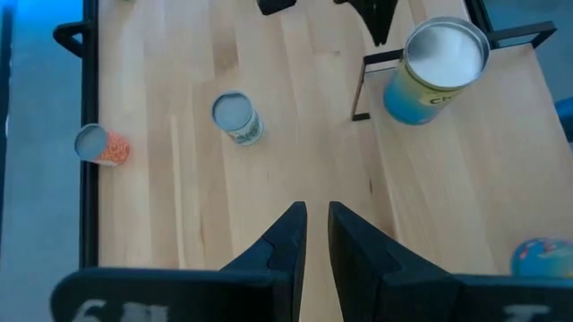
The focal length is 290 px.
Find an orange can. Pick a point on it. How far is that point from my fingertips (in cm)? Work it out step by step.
Where the fingertips would meet: pixel (315, 214), depth ≈ 11.0 cm
Orange can: pixel (100, 146), depth ≈ 48.5 cm
Forward = object depth - fingertip depth = 48.5 - 11.0 = 37.5 cm
Right of the fingertips ≈ -32.8 cm
Down from the fingertips ≈ -4.8 cm
Straight-line distance = √(forward² + right² + down²) = √(37.5² + (-32.8)² + (-4.8)²) = 50.1 cm
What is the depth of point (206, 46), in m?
0.566
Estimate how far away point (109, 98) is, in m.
0.566
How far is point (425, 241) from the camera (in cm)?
30.5
